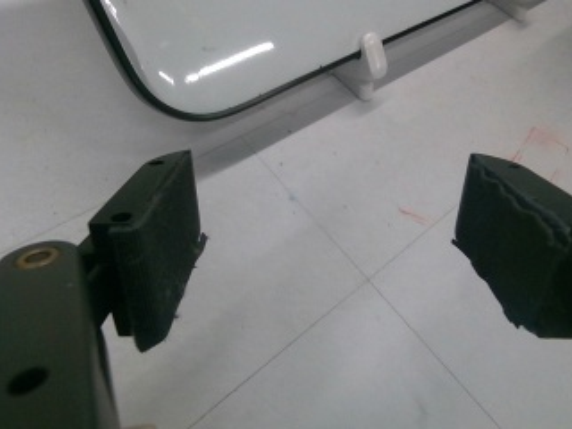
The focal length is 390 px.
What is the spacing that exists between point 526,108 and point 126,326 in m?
0.258

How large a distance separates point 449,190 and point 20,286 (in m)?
0.183

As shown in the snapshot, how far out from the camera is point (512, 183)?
81mm

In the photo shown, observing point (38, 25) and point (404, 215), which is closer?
point (404, 215)

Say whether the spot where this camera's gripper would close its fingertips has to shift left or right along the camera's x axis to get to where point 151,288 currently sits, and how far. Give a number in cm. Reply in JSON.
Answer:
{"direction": "left", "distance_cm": 3.8}

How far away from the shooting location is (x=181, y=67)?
5.93 inches

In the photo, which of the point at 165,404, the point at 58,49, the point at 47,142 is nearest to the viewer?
the point at 165,404

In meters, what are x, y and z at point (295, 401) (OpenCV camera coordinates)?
(0.004, 0.067, 0.138)

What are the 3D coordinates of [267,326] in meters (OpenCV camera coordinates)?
(-0.007, 0.043, 0.150)

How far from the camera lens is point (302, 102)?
0.696 feet

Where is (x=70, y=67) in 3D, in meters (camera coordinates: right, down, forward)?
(-0.110, -0.075, 0.203)

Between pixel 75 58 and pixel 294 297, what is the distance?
0.552 feet

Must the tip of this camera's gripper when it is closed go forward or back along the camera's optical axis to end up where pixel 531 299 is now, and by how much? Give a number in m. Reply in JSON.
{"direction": "back", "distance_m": 0.033}

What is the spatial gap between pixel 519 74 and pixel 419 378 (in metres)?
0.218

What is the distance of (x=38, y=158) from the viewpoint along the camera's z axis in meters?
0.175

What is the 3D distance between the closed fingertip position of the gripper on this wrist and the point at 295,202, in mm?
72

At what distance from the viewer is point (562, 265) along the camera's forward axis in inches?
2.66

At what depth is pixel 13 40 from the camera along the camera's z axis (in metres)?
0.207

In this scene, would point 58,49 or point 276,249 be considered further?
point 58,49

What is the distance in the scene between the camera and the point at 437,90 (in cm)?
23.2

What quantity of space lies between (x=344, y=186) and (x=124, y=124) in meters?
0.110

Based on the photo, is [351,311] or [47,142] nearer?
[351,311]

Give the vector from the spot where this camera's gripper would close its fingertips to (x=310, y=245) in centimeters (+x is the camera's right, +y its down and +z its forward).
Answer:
(0.0, 1.8, 6.2)

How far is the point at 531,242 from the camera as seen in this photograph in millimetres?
74

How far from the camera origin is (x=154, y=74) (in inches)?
5.76

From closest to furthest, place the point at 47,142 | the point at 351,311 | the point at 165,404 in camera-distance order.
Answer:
1. the point at 165,404
2. the point at 351,311
3. the point at 47,142

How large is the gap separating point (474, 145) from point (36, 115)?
0.736ft
